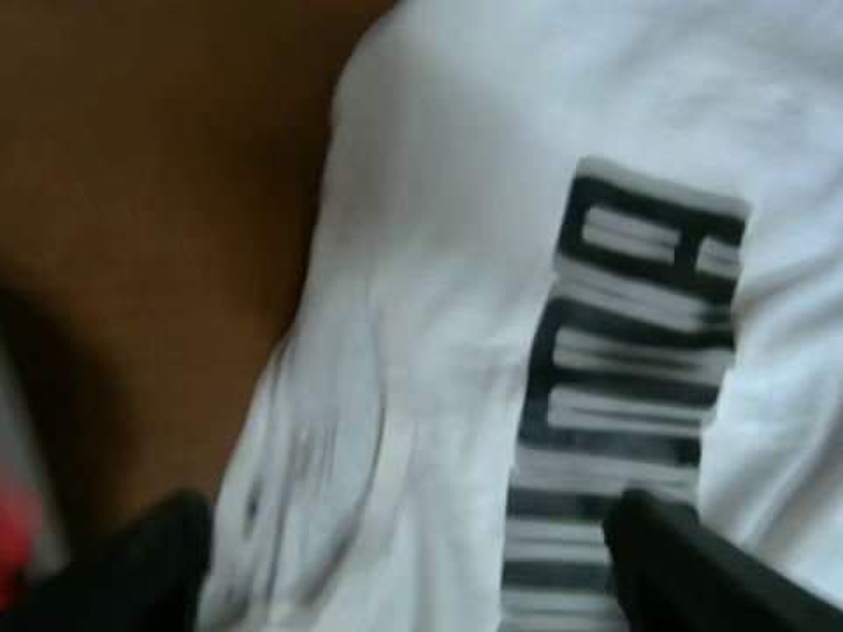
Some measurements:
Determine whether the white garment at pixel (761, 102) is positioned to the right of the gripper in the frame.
yes
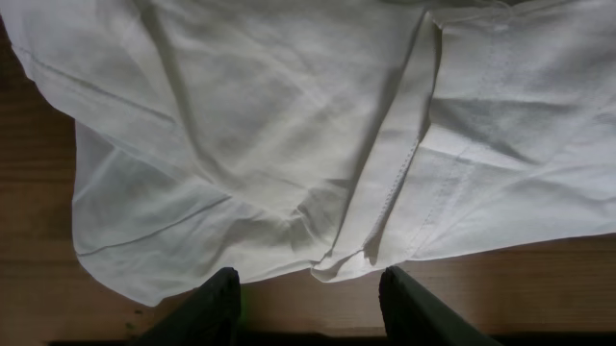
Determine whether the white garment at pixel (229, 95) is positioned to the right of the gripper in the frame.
no
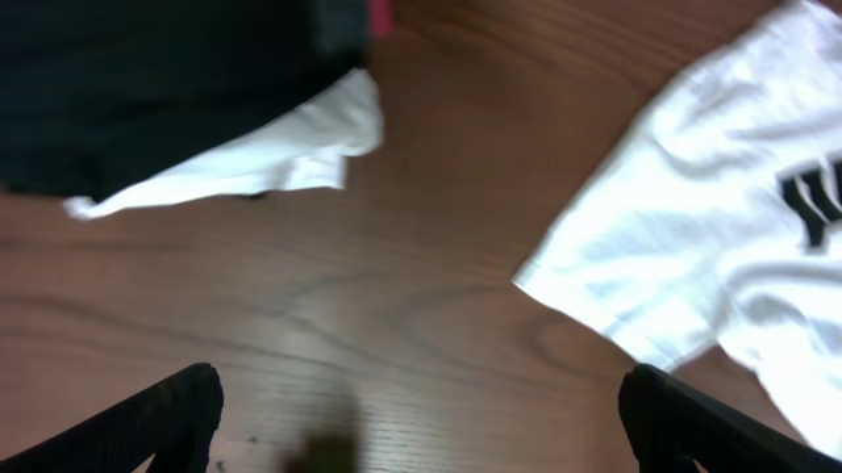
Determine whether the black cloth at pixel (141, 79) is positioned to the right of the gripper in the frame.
no
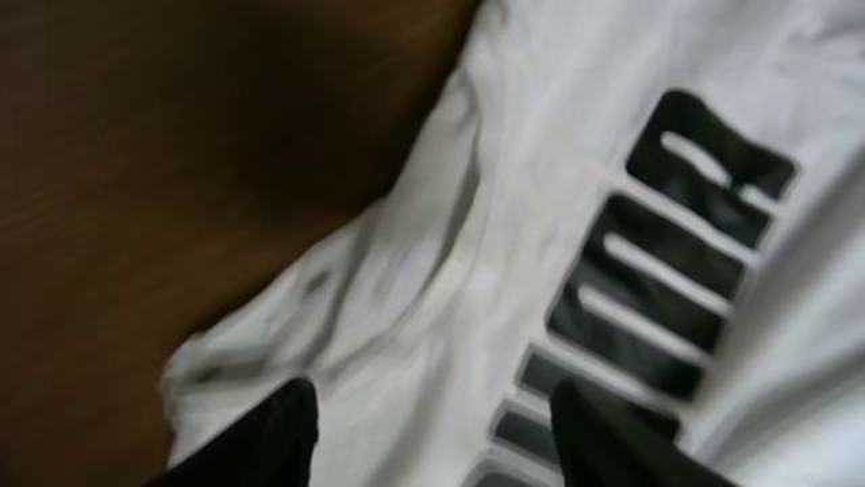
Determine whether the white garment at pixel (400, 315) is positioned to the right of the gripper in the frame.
no
